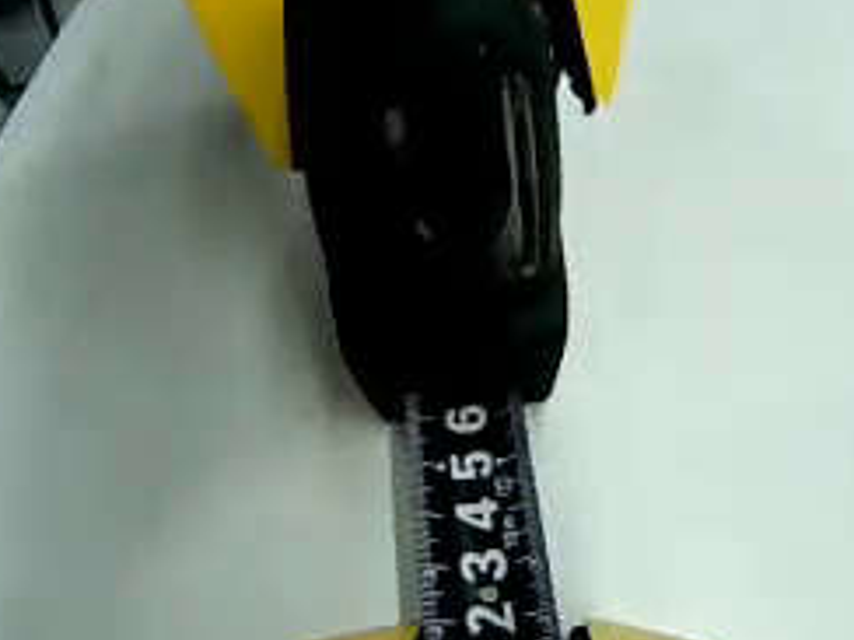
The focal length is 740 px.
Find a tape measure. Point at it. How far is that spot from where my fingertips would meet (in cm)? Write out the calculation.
Where the fingertips would meet: at (503, 620), depth ≈ 12.5 cm
Tape measure: at (470, 480), depth ≈ 13.2 cm
Ahead = object depth - fingertip depth = 13.2 - 12.5 = 0.7 cm
Right of the fingertips ≈ -0.6 cm
Down from the fingertips ≈ -2.5 cm
Straight-line distance = √(ahead² + right² + down²) = √(0.7² + (-0.6)² + (-2.5)²) = 2.7 cm
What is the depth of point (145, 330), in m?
0.173
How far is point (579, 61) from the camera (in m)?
0.145
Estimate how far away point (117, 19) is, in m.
0.280
